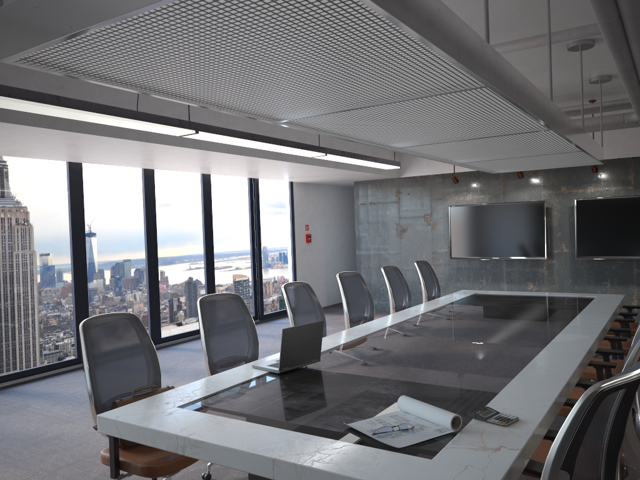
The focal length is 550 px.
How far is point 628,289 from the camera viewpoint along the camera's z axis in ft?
27.7

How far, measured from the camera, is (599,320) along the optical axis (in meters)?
4.74

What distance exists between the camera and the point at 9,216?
20.5ft

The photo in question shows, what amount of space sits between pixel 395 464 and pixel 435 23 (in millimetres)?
1646

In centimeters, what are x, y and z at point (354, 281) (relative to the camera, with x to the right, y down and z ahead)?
(36, 44, 581)

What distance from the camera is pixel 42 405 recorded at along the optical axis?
17.7 ft

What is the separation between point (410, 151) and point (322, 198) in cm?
648

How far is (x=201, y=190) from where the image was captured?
8790 mm

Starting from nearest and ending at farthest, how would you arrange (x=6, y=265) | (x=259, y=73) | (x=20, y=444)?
1. (x=259, y=73)
2. (x=20, y=444)
3. (x=6, y=265)

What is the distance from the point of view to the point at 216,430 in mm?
2444

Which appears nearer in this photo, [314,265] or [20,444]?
[20,444]

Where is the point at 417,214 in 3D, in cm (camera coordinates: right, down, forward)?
(180, -47, 1028)

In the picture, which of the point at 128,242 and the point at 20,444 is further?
the point at 128,242

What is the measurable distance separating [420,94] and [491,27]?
8.21ft

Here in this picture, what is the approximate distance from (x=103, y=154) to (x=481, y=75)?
479 cm

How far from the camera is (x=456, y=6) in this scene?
14.4 feet

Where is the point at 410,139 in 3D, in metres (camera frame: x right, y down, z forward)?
(0.72, -0.80, 4.42)

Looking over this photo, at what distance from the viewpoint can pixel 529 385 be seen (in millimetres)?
2955

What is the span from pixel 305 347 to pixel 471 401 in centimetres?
115

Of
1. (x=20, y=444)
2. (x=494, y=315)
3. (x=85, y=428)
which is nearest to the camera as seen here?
(x=20, y=444)

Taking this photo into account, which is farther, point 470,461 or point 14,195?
point 14,195

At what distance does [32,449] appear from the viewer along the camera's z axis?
429 centimetres

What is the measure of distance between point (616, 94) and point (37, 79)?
23.7ft
